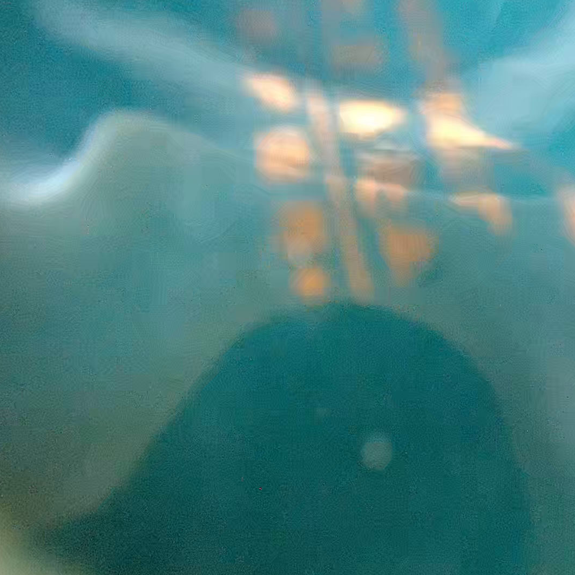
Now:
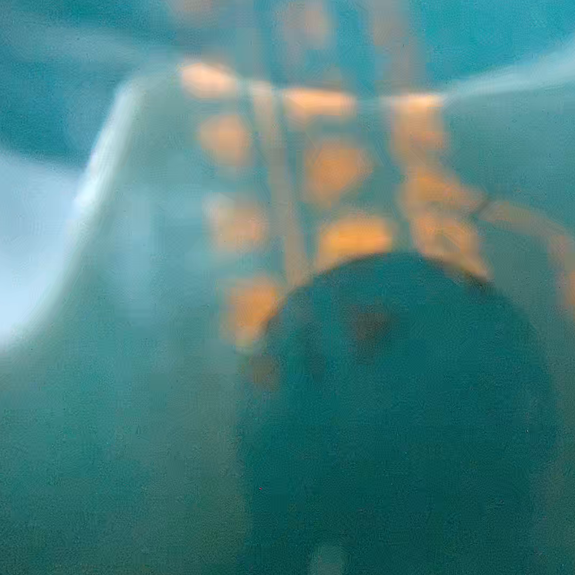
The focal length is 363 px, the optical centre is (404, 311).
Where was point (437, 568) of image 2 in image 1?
on the gripper
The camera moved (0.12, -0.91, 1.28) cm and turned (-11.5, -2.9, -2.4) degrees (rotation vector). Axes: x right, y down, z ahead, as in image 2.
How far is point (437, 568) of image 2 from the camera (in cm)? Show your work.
In image 1: it moves with the camera, so can't triangulate
Estimated depth ≈ 7.1 cm
